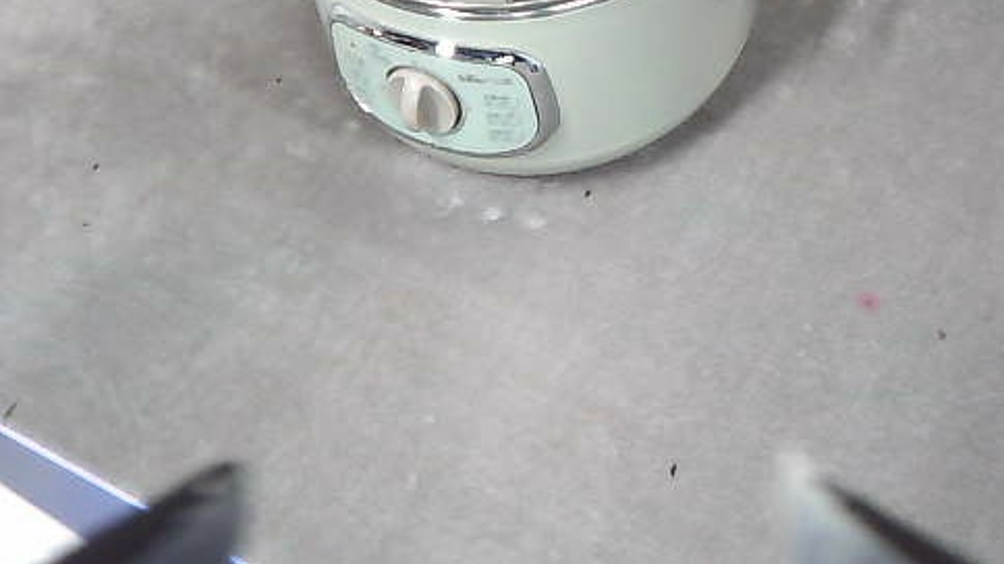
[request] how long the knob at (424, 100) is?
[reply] 0.037 meters
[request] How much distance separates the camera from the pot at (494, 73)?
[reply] 0.428 meters
